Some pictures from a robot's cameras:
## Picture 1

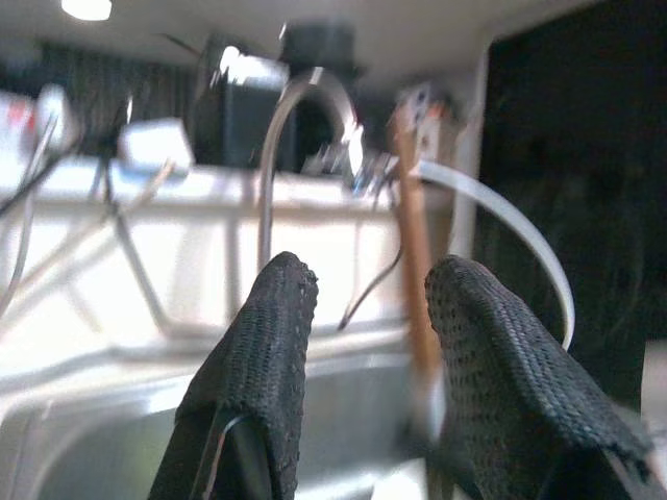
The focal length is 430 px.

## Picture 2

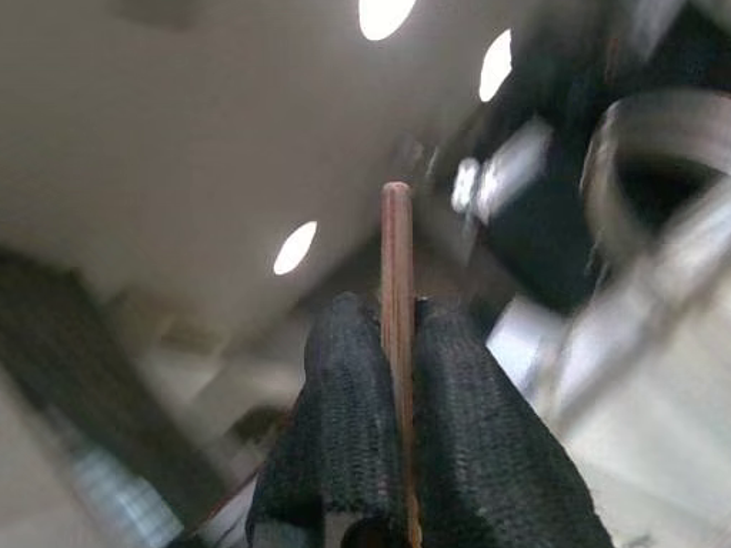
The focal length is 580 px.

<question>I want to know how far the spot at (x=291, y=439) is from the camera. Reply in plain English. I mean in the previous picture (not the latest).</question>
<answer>Approximately 6.4 cm.</answer>
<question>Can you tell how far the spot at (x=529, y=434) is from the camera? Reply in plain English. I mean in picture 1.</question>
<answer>5.8 cm from the camera.</answer>
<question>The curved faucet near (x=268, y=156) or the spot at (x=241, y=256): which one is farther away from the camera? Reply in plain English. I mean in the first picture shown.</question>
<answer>The farther one is the spot at (x=241, y=256).</answer>
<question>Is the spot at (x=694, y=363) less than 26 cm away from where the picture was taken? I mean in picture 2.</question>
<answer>no</answer>
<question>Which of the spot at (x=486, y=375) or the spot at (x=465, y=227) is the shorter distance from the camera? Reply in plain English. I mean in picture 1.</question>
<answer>The nearer one is the spot at (x=486, y=375).</answer>
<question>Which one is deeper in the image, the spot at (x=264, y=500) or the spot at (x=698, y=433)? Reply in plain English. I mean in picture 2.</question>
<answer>My answer is the spot at (x=698, y=433).</answer>
